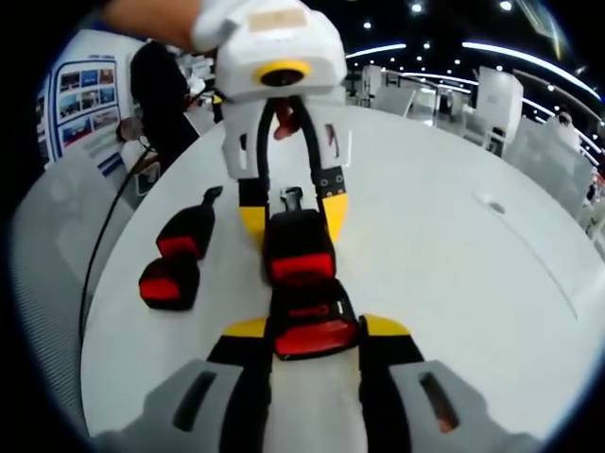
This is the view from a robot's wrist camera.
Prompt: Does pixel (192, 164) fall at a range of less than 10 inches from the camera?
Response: Nope

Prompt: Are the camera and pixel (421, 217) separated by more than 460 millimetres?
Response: Nope

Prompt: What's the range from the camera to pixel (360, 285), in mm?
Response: 146 millimetres

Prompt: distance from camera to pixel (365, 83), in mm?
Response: 4385 millimetres

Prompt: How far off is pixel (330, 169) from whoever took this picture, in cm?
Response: 15.0 centimetres

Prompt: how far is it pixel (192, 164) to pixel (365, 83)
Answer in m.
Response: 5.966 metres

